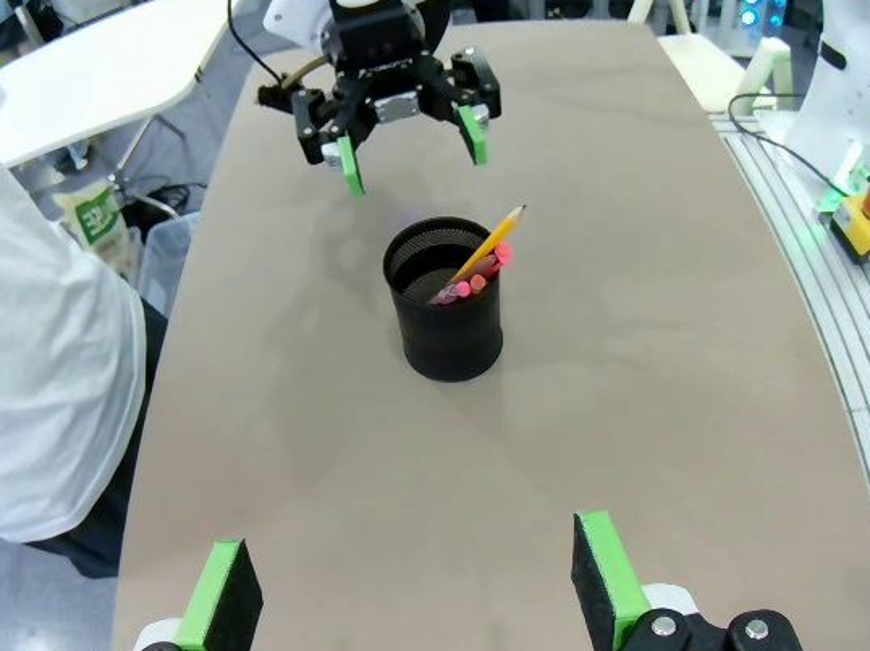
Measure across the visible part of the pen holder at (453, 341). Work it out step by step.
True span ≈ 12.5 cm
Opposite edges: (427, 220), (467, 378)
Span in the image = √((467 − 427)² + (378 − 220)²) = 163 px
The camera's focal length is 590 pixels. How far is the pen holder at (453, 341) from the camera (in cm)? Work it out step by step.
Depth = focal length × true span ÷ span in the image = 590 × 12.5 ÷ 163 = 45.2 cm
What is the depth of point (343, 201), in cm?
59.0
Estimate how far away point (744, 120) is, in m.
0.771
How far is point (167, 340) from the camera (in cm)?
53.3
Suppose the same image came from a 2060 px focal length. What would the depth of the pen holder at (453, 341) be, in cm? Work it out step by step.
Depth = focal length × true span ÷ span in the image = 2060 × 12.5 ÷ 163 = 158.0 cm
